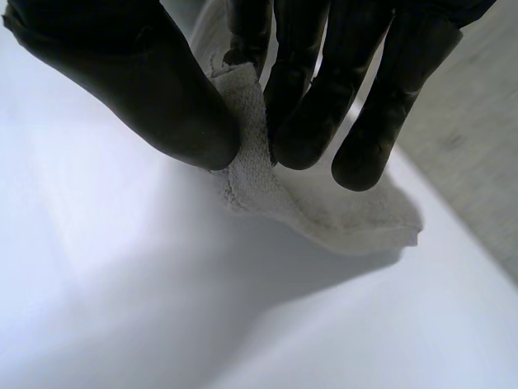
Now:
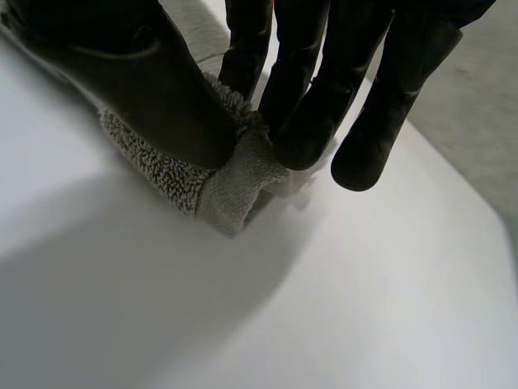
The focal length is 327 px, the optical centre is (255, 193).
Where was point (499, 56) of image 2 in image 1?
out of view
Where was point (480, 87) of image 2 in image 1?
out of view
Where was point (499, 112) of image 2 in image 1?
out of view
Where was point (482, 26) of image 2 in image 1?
out of view
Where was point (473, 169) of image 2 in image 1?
out of view
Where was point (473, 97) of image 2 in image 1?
out of view
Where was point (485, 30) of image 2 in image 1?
out of view
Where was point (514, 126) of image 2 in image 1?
out of view
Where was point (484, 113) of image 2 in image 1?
out of view
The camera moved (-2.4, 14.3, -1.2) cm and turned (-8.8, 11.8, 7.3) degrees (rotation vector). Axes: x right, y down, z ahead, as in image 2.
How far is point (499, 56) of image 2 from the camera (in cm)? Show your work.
Match in image 1: out of view, so can't triangulate
Estimated depth: about 48.9 cm
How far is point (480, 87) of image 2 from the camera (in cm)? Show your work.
Match in image 1: out of view, so can't triangulate
Estimated depth: about 51.4 cm
